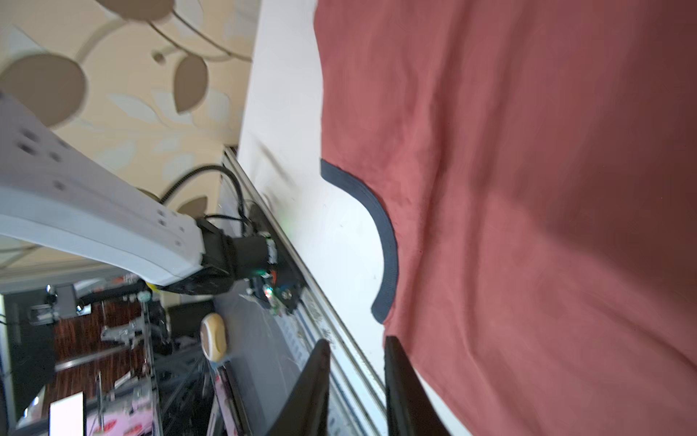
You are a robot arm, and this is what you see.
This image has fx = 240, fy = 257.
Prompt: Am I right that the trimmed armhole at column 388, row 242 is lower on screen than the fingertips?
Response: No.

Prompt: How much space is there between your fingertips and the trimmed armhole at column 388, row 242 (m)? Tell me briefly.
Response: The gap is 0.142 metres.

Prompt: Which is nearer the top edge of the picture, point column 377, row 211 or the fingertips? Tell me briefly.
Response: Point column 377, row 211 is closer to the top edge than the fingertips.

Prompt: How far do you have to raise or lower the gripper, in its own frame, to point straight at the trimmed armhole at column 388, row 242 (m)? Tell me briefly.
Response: Move the gripper 0.039 metres down.

